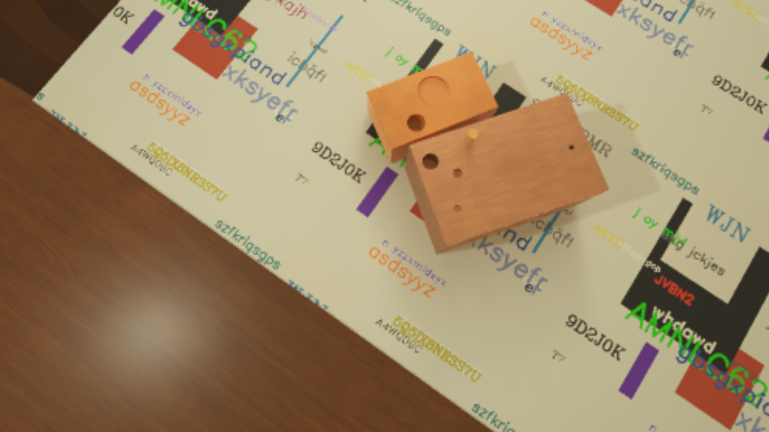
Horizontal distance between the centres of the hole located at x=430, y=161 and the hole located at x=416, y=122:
4.4 centimetres
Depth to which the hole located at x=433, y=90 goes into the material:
0.3 centimetres
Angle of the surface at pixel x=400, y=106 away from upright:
90°
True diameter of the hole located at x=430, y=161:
1.4 centimetres
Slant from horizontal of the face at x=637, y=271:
0°
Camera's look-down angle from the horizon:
80°
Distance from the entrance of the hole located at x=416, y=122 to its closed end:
1.3 centimetres
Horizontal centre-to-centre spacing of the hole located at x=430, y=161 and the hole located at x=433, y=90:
7.4 centimetres
